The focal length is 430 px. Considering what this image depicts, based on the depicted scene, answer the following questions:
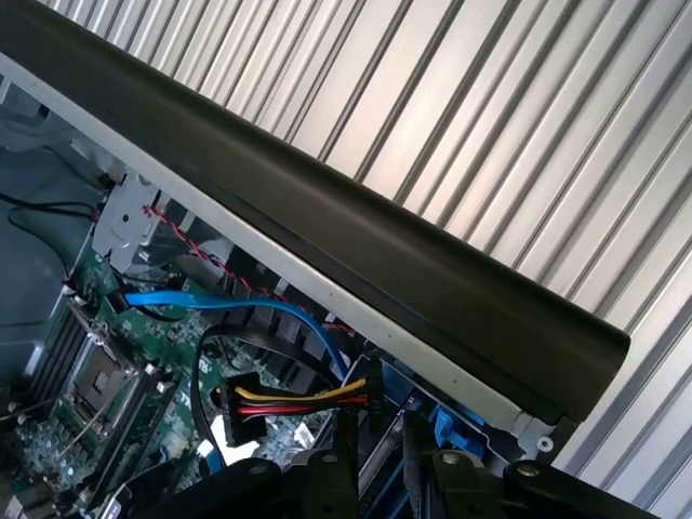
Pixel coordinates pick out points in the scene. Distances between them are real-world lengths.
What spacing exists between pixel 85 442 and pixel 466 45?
50.4 centimetres

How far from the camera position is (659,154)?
0.27 metres

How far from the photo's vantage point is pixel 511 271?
151 millimetres

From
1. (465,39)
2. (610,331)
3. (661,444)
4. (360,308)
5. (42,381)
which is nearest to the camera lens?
(610,331)

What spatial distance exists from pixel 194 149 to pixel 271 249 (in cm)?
6.5

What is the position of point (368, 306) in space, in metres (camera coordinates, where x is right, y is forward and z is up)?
(0.009, 0.162, -0.016)

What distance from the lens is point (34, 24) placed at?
0.25 m

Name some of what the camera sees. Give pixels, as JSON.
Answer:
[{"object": "blue data cable", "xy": [217, 304]}]

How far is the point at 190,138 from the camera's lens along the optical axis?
199 millimetres

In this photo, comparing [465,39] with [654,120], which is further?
[465,39]

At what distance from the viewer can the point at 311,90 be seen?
0.37 m

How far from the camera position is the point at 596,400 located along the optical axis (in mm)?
131

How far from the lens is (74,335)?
434 millimetres

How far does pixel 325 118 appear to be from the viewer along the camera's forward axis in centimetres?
36.6

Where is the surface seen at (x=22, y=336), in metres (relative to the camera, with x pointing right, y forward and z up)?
(-0.329, 0.428, -0.074)

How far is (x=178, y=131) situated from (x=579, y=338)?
7.49 inches

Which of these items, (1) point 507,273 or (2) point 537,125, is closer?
(1) point 507,273

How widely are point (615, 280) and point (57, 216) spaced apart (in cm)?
46.2
